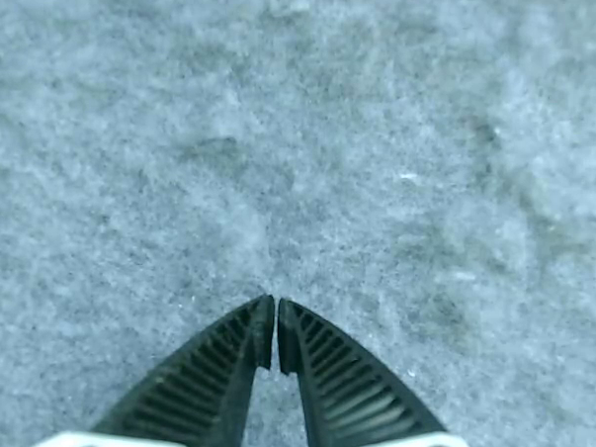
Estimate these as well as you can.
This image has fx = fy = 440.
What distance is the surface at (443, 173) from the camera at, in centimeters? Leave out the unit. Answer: 13.5
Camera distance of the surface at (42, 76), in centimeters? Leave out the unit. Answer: 14.8
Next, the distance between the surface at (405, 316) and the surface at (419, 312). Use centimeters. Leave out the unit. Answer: 0.4
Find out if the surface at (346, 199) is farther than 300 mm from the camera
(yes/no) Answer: No
